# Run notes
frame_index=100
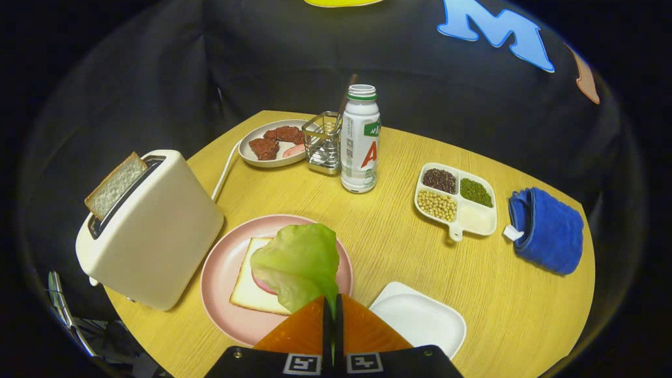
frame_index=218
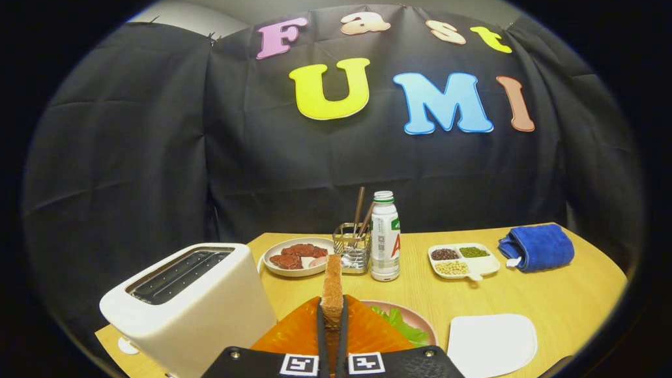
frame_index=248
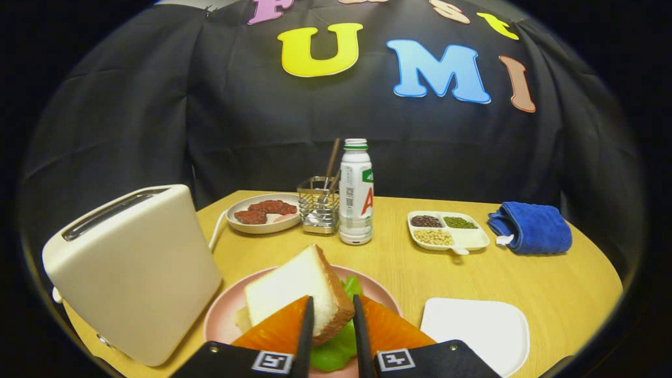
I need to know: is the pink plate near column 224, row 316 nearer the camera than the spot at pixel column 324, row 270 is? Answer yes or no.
No
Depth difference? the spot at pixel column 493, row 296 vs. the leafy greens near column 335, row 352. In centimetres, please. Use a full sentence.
The range offset of the spot at pixel column 493, row 296 beyond the leafy greens near column 335, row 352 is 7.4 centimeters.
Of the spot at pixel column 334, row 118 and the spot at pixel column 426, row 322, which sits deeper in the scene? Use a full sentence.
When the spot at pixel column 334, row 118 and the spot at pixel column 426, row 322 are compared by camera distance, the farther is the spot at pixel column 334, row 118.
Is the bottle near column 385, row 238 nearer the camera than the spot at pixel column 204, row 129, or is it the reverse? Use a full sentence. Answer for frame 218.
Comparing the bottle near column 385, row 238 with the spot at pixel column 204, row 129, the nearer to the camera is the bottle near column 385, row 238.
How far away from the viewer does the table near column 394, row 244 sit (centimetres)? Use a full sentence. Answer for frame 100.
The table near column 394, row 244 lies at roughly 30.0 centimeters from the camera.
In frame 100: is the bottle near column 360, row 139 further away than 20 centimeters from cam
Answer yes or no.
Yes
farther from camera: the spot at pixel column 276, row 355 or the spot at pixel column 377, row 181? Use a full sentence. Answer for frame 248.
As for the spot at pixel column 276, row 355 and the spot at pixel column 377, row 181, the farther away is the spot at pixel column 377, row 181.
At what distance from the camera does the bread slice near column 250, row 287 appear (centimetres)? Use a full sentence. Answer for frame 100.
The camera sees the bread slice near column 250, row 287 at a depth of 23.9 centimeters.
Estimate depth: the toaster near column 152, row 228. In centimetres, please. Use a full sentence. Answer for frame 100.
The distance from the camera to the toaster near column 152, row 228 is 18.3 centimeters.
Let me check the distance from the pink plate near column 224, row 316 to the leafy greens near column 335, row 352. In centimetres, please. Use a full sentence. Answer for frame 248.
Between the pink plate near column 224, row 316 and the leafy greens near column 335, row 352, the distance is 13.5 centimeters.
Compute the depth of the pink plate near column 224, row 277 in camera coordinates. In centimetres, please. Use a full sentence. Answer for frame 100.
From where the picture was taken, the pink plate near column 224, row 277 is about 25.2 centimeters away.
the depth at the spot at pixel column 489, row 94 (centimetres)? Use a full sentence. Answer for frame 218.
The spot at pixel column 489, row 94 has a depth from the camera of 61.5 centimeters.
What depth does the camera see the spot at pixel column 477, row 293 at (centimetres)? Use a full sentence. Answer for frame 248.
In camera coordinates, the spot at pixel column 477, row 293 has a depth of 21.5 centimeters.
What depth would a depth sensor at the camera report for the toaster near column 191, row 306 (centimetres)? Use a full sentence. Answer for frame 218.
The toaster near column 191, row 306 is at a depth of 12.1 centimeters.
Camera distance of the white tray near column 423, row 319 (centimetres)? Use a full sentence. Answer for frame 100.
As far as I can tell, the white tray near column 423, row 319 is 19.9 centimeters from the camera.
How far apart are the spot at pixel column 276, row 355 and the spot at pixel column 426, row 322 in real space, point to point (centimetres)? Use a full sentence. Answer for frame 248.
distance from the spot at pixel column 276, row 355 to the spot at pixel column 426, row 322 is roughly 19.9 centimeters
